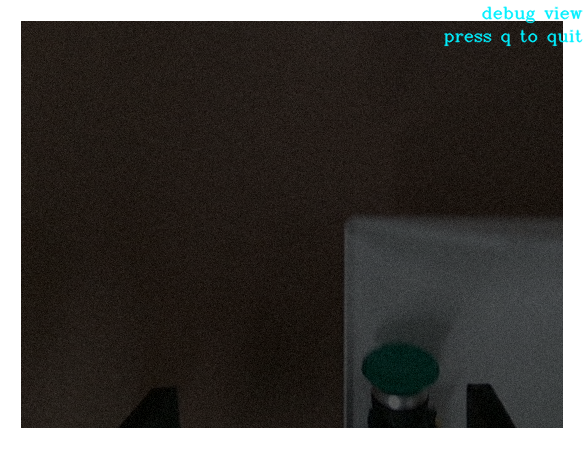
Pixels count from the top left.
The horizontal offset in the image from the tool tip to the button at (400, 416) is 1.3 inches to the right.
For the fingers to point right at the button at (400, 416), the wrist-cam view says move down.
